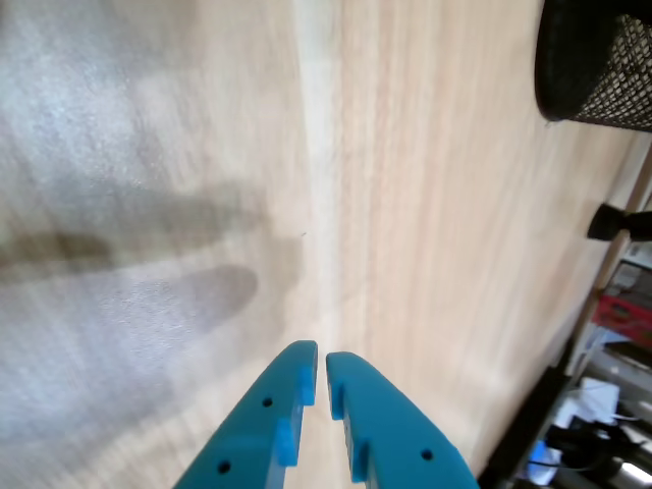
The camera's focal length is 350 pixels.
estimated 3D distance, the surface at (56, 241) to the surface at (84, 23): 5.6 centimetres.
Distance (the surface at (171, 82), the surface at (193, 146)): 1.8 centimetres.
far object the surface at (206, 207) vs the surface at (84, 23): The surface at (206, 207).
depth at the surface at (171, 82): 10.1 centimetres.
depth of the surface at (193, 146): 11.2 centimetres.
